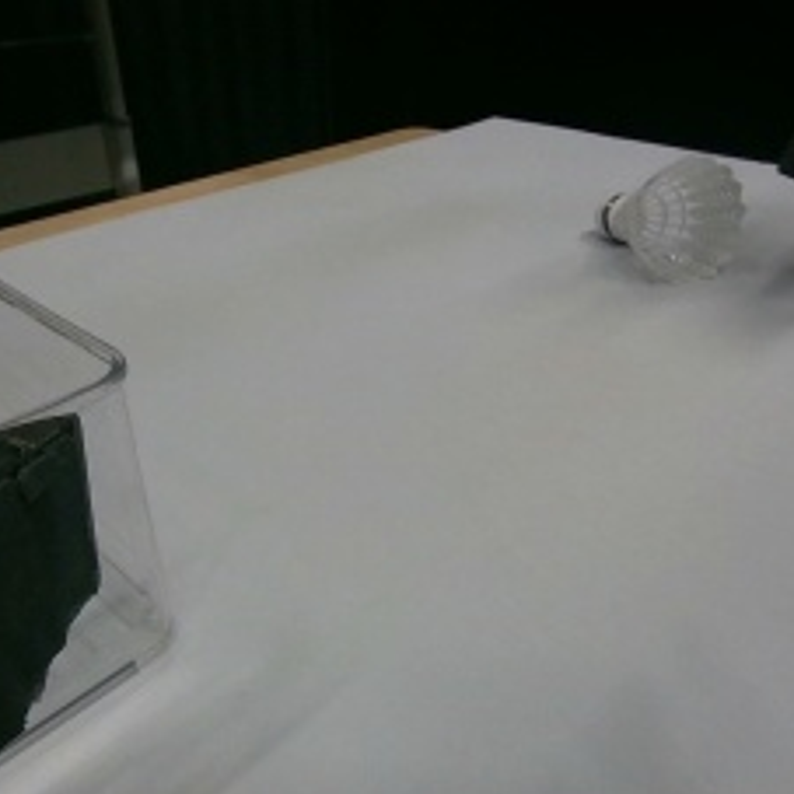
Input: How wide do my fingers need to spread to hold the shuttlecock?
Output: Approximately 6.1 cm.
